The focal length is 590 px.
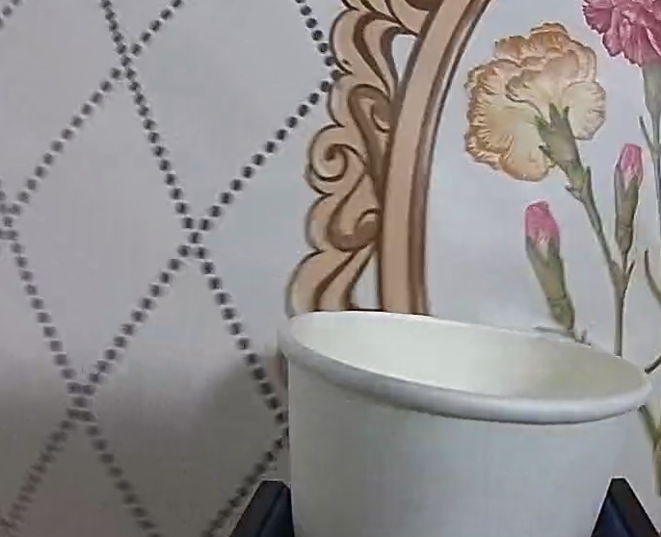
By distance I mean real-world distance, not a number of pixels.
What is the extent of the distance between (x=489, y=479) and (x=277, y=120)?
125mm

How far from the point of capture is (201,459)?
0.556ft

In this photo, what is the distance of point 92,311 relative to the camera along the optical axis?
0.172 m

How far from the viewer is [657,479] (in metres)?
0.163

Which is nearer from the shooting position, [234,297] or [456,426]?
[456,426]

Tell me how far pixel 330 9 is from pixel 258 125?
0.139ft

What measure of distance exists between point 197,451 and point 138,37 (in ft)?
0.426

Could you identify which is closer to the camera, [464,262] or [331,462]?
[331,462]

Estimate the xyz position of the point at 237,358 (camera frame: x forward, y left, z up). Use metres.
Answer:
(0.170, 0.027, -0.026)

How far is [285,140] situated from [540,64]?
3.17 inches

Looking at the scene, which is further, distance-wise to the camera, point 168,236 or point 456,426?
point 168,236

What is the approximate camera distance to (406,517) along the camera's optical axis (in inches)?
3.21

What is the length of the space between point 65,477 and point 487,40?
7.52 inches

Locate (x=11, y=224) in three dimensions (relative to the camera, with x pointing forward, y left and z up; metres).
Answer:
(0.174, 0.105, 0.017)

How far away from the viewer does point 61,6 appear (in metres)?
0.175

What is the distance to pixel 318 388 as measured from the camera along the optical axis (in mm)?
88

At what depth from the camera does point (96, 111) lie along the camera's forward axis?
6.82 inches

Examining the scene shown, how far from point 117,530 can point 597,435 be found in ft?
0.508

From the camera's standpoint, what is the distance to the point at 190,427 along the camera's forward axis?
170mm

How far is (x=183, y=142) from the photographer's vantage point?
0.563 ft

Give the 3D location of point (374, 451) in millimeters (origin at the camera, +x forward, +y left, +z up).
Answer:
(82, -6, -26)
